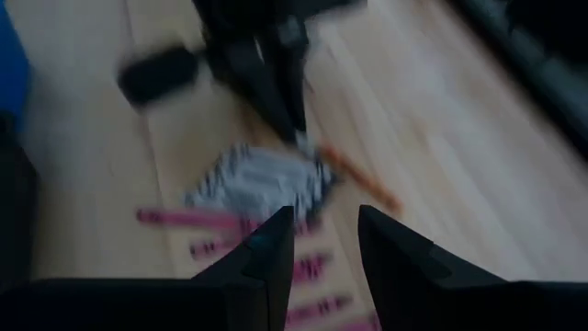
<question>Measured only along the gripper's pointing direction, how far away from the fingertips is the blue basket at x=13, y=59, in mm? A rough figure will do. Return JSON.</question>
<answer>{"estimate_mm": 132}</answer>
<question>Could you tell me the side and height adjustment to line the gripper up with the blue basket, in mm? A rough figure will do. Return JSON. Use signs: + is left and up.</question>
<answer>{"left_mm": 216, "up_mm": 53}</answer>
